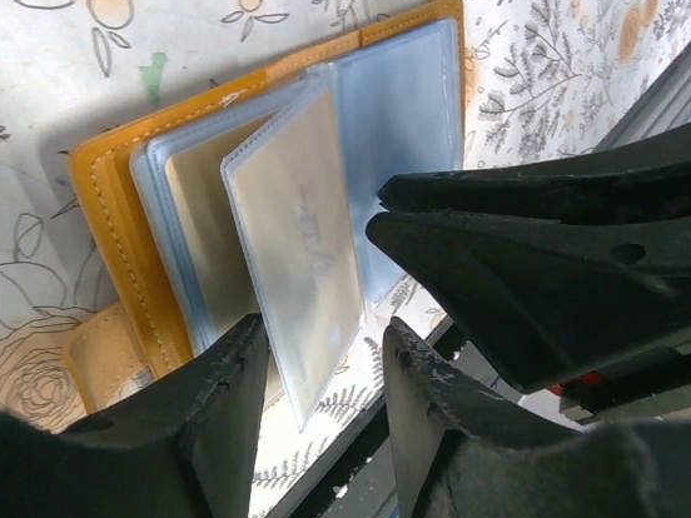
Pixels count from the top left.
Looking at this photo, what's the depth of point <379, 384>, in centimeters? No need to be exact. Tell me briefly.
From where the picture was taken, point <379, 384> is about 25 centimeters away.
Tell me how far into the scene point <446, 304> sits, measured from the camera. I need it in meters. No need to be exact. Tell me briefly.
The depth of point <446, 304> is 0.19 meters.
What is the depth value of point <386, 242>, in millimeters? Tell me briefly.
Point <386, 242> sits 179 millimeters from the camera.
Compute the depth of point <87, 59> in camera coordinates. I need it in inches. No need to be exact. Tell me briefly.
The z-distance from the camera to point <87, 59> is 5 inches.
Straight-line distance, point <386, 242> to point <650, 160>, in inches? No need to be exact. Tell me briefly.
The vector from point <386, 242> to point <650, 160> has a length of 3 inches.
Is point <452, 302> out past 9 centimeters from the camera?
yes
